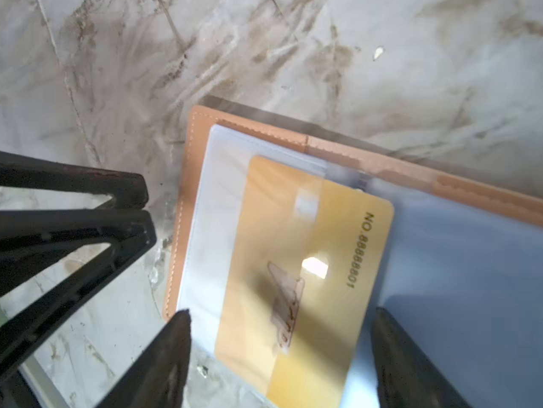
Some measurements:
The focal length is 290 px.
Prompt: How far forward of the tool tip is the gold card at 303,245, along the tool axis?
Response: 16 millimeters

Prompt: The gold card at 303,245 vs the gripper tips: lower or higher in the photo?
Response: higher

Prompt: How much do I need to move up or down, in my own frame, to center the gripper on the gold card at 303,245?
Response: up 18 millimeters

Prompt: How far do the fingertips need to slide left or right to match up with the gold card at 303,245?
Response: right 7 millimeters

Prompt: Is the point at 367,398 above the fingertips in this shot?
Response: no

